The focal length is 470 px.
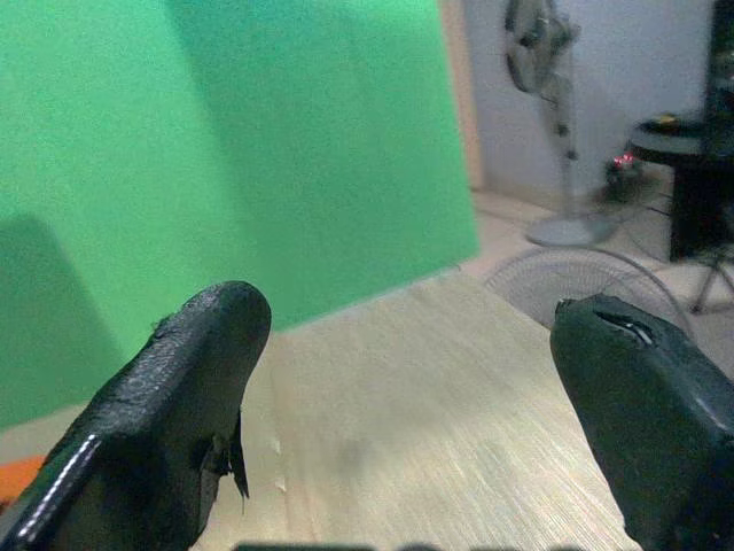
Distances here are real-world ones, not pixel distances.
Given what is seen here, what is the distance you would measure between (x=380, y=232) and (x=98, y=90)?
0.902 ft

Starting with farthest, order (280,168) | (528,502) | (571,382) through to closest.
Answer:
(280,168)
(528,502)
(571,382)

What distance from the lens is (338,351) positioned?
1.404 feet

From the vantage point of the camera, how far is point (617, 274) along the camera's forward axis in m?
0.849

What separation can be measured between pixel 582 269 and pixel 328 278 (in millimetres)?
567

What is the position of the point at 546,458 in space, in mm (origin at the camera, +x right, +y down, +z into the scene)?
(102, 106, 269)

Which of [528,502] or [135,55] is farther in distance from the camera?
[135,55]

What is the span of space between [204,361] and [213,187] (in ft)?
1.263

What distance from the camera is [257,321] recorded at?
9.5cm

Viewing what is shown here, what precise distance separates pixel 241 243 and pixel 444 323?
0.206m

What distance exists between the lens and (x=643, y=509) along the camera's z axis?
72 millimetres

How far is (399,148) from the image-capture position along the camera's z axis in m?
0.458

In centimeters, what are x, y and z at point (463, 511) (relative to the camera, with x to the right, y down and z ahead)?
(5.0, 12.7, 25.2)

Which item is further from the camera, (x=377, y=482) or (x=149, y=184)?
(x=149, y=184)

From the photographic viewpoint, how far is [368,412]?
344 mm

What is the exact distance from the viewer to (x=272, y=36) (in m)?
0.397

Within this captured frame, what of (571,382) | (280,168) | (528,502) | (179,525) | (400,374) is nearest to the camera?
(179,525)

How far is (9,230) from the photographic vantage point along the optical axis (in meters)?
0.392

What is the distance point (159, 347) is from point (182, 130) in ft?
1.258

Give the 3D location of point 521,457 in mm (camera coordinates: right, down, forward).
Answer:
(88, 107, 273)

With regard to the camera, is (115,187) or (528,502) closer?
(528,502)

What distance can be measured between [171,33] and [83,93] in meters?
0.086

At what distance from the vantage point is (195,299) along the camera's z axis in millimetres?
87
